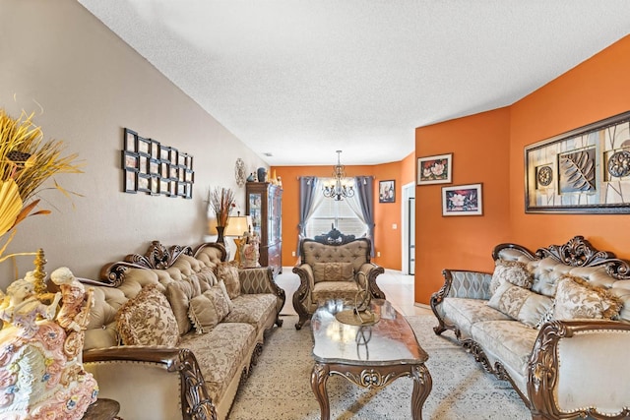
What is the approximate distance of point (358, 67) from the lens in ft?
8.74

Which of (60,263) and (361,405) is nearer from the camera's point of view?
(60,263)

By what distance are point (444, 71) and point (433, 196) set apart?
204cm

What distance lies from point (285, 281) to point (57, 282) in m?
5.33

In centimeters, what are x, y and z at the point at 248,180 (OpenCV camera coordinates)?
(-135, -60, 584)

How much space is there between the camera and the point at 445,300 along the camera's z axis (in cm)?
326

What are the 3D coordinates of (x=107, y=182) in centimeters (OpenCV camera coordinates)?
(-153, -20, 212)

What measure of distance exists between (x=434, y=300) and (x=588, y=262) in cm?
144

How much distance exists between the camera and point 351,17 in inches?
78.2

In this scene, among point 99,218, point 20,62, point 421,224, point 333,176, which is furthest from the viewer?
point 333,176

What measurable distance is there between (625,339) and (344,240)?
3142 mm

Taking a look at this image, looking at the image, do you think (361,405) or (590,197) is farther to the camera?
(590,197)

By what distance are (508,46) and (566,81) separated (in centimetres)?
107

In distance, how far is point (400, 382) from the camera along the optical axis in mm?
2430

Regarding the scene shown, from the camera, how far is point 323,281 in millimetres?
4035

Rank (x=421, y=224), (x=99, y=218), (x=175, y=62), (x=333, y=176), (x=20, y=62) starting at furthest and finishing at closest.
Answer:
(x=333, y=176) > (x=421, y=224) > (x=175, y=62) > (x=99, y=218) > (x=20, y=62)

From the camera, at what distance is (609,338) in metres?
1.75

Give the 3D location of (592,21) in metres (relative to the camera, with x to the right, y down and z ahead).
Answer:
(1.98, -1.35, 2.05)

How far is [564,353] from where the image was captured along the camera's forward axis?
69.3 inches

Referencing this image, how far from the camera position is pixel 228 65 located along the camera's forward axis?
2.62 metres

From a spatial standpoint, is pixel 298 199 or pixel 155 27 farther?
pixel 298 199

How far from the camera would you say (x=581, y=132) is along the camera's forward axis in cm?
268

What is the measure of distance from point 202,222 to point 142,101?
1662 mm
